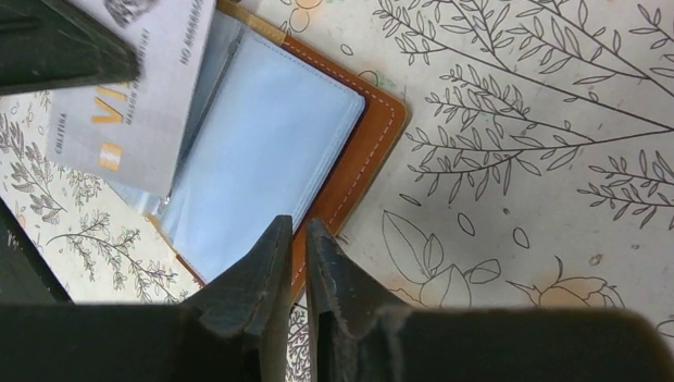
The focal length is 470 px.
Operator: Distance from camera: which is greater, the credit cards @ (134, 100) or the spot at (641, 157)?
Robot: credit cards @ (134, 100)
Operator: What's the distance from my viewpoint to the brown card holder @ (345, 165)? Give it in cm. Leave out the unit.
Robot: 15.7
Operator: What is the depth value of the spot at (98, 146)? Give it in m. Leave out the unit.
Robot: 0.184
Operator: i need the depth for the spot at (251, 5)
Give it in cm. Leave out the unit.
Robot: 18.7
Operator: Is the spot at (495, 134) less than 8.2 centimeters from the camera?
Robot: No
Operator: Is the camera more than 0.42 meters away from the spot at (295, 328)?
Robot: No
